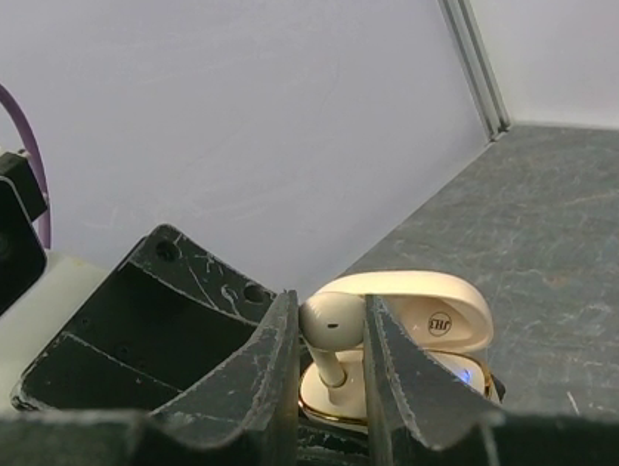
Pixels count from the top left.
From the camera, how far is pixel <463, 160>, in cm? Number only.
90.5
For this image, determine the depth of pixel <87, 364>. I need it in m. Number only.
0.164
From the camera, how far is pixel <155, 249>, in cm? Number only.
19.3
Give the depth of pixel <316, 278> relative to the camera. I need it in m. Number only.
0.812
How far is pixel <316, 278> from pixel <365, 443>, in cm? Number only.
66.1
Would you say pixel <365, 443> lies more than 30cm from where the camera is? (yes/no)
No.
